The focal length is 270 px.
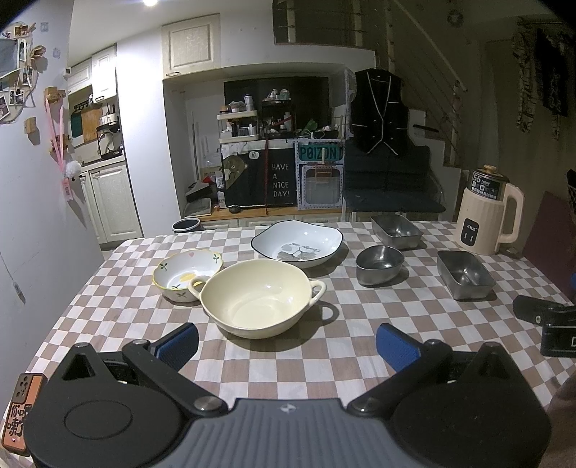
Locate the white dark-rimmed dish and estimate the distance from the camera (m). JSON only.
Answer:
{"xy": [297, 243], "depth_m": 0.684}

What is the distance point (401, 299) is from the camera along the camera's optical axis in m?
0.476

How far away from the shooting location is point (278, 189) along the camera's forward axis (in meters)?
2.242

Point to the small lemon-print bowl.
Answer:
(187,273)

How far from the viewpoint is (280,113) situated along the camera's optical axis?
2.029 m

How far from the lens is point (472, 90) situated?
1799 millimetres

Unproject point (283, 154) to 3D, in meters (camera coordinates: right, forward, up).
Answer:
(-0.030, 2.085, 0.885)

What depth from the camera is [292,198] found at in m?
2.283

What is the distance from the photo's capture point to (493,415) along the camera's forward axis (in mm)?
44

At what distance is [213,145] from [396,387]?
2.705m

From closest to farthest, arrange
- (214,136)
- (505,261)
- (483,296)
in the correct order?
1. (483,296)
2. (505,261)
3. (214,136)

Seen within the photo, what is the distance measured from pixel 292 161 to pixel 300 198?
32.8cm

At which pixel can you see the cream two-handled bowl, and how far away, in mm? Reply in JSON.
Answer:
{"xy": [257, 298], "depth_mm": 499}

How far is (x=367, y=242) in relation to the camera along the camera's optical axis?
0.671 m

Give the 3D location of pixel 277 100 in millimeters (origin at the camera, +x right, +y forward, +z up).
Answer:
(-84, 1874, 1302)

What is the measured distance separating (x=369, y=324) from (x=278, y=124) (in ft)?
6.810

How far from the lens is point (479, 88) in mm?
1788

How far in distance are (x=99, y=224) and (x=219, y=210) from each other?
4.251 feet

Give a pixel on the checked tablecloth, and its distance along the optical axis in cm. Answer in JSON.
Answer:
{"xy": [323, 360], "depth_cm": 36.9}

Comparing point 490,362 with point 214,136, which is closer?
point 490,362
